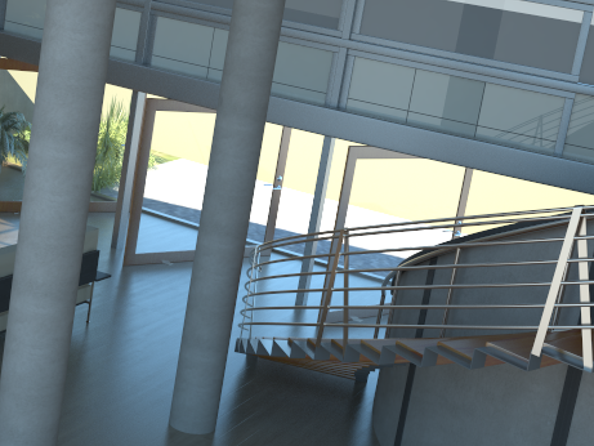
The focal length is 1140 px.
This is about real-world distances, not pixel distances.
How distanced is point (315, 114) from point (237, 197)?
12.4 ft

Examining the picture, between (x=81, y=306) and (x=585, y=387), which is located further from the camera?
(x=81, y=306)

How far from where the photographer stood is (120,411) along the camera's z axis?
9.24 metres

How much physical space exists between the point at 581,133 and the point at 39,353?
679 centimetres

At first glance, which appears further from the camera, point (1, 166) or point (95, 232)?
point (1, 166)

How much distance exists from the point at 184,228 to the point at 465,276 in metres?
6.12

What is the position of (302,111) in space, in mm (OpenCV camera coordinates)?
(56, -1205, 12308)

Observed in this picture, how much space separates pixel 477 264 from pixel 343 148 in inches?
735

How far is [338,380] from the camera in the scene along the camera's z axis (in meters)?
10.8

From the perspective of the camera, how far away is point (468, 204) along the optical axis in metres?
20.8

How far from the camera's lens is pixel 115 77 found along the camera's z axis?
43.7 ft

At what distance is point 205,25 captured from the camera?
13.0 meters

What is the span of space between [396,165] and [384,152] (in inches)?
11.4

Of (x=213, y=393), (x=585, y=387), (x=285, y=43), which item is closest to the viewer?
(x=585, y=387)

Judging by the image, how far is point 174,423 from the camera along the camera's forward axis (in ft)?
29.9

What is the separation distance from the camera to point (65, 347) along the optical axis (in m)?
6.77

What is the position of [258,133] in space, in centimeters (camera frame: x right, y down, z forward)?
(-29, -68, 860)

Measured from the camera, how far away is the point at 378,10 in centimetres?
1212

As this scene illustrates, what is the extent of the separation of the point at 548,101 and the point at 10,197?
23.1 feet

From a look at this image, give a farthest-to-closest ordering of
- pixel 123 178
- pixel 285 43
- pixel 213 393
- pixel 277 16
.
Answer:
pixel 123 178, pixel 285 43, pixel 213 393, pixel 277 16

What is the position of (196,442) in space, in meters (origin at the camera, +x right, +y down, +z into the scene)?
(-0.78, 1.70, 8.91)

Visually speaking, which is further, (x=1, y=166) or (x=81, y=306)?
(x=1, y=166)

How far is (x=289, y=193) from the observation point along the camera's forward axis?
1890cm
